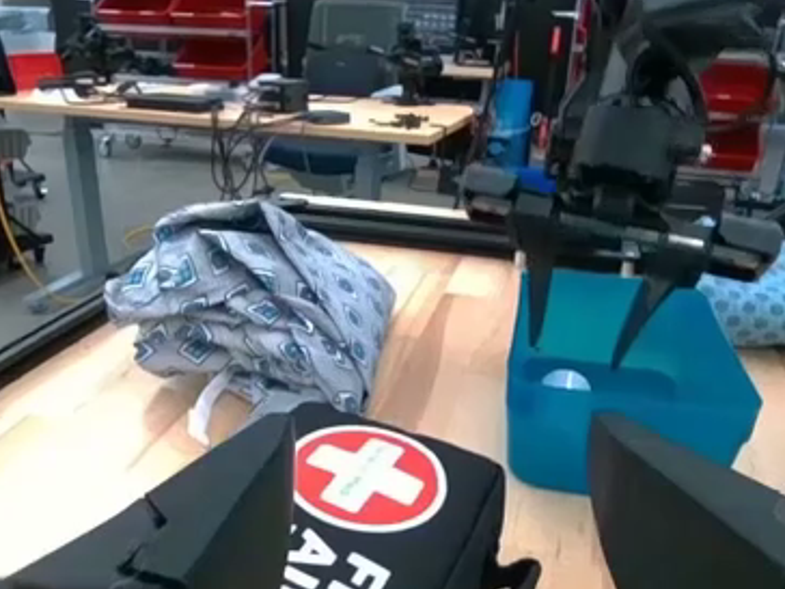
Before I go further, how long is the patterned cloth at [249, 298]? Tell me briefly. around 6.6 inches
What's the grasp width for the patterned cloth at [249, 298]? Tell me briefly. The patterned cloth at [249, 298]: about 4.2 inches.
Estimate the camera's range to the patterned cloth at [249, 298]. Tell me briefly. I'd say 17.0 inches.
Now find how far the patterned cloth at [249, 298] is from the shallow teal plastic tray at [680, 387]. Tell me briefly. It's about 11.8 inches.
